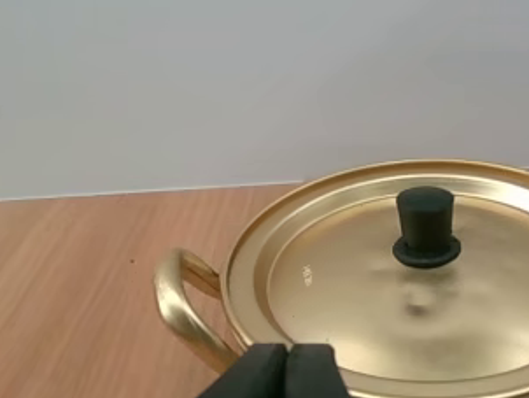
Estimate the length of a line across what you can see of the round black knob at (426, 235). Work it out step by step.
Physical size ~ 3.2 cm
Endpoints: (426, 186), (426, 267)
Size in the image = 267 - 186 = 81 px
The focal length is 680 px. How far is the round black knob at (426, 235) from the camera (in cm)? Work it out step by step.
Depth = focal length * physical size / size in the image = 680 * 3.2 / 81 = 26.9 cm
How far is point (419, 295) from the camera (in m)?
0.26
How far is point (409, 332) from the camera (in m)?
0.24
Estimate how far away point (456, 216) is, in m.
0.31
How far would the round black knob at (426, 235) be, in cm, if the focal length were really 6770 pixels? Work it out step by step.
Depth = focal length * physical size / size in the image = 6770 * 3.2 / 81 = 267.5 cm
